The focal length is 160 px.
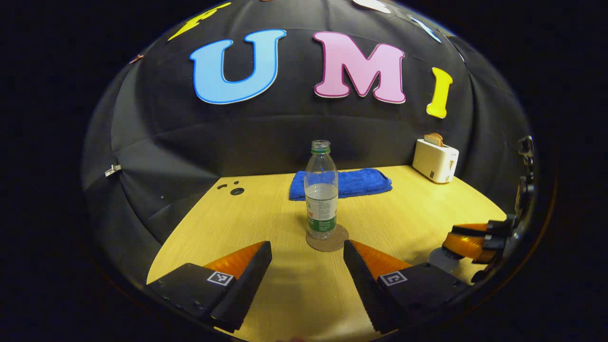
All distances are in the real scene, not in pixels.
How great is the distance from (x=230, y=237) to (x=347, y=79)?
1.893ft

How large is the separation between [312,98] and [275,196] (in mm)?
353

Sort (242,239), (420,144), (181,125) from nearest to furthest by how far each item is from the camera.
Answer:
(242,239)
(181,125)
(420,144)

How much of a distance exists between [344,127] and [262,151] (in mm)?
283

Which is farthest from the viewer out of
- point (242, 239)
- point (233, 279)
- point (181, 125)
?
point (181, 125)

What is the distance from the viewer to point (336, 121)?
1.452 ft

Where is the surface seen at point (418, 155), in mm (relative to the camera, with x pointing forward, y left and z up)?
(525, -500, 95)

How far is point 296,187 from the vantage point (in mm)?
456

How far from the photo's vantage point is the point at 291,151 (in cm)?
49.8

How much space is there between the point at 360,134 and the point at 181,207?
30.80 inches

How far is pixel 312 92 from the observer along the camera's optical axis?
381 mm

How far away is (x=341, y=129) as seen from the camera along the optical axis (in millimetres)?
461

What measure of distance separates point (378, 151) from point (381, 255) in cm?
51.0

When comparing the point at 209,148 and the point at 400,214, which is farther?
the point at 209,148

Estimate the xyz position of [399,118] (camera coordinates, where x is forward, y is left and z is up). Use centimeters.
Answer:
(44.8, -35.4, 23.2)

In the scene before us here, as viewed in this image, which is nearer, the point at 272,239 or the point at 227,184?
the point at 272,239

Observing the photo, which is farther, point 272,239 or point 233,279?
point 272,239

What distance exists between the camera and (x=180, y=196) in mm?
504

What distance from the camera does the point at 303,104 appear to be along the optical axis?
1.321ft

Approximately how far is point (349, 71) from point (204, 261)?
672 millimetres

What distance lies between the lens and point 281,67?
324 millimetres

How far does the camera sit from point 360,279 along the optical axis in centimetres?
8.0

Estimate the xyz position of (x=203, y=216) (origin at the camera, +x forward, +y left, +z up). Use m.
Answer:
(0.364, 0.300, -0.144)
